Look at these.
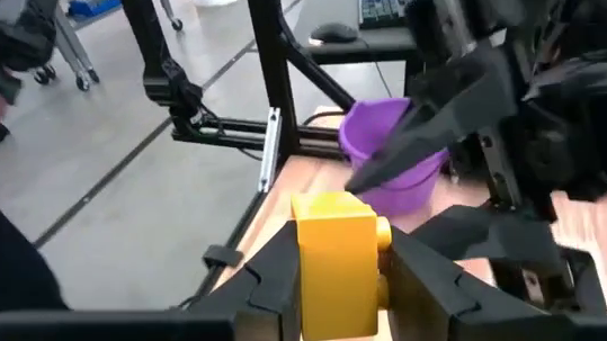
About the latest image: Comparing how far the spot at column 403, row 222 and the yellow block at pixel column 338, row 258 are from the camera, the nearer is the yellow block at pixel column 338, row 258.
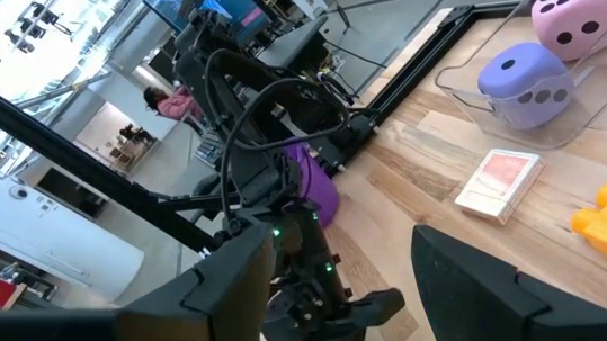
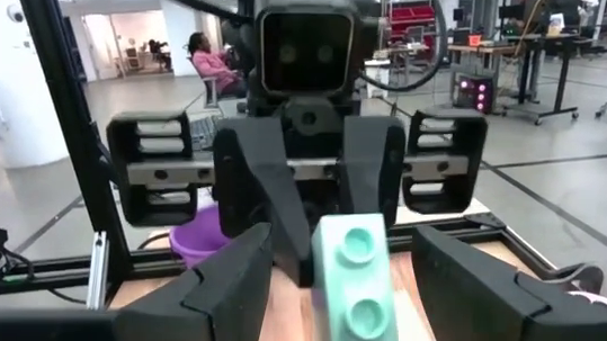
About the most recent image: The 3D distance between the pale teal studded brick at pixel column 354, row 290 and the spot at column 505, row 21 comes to 557 cm.
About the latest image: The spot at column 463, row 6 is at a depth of 516 cm.
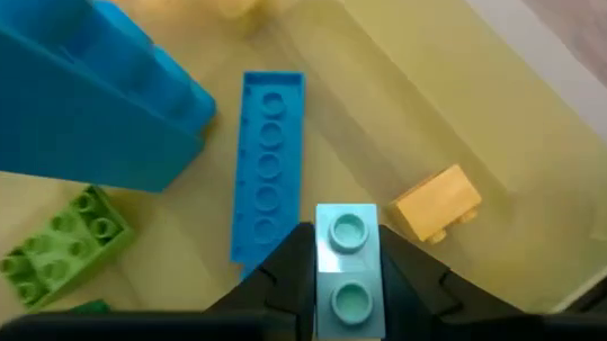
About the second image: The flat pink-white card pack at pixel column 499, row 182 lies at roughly 44 cm from the camera.
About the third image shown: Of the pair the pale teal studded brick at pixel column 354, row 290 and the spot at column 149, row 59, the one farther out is the spot at column 149, row 59.
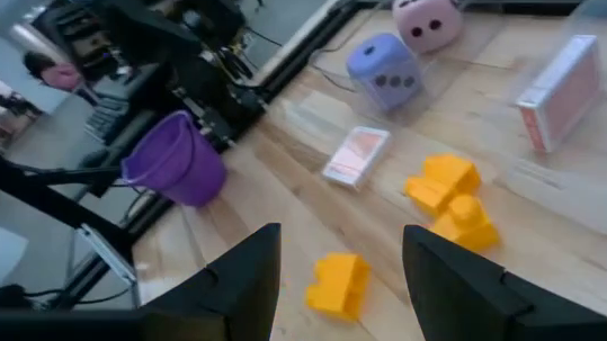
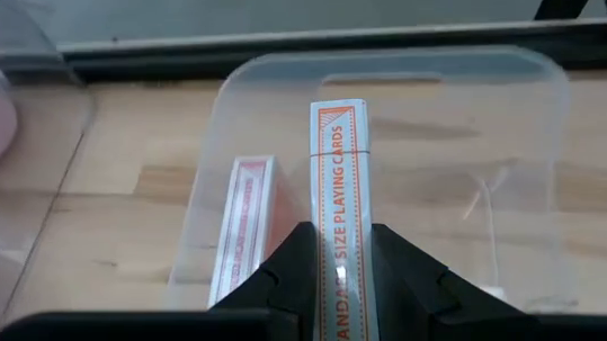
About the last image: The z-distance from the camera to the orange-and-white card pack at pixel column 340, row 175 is 11 cm.
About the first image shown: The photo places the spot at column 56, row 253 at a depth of 174 cm.
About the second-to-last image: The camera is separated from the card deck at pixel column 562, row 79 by 33 cm.
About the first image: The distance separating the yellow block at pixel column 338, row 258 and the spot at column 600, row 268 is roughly 54 cm.
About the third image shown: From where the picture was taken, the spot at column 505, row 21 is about 464 cm away.
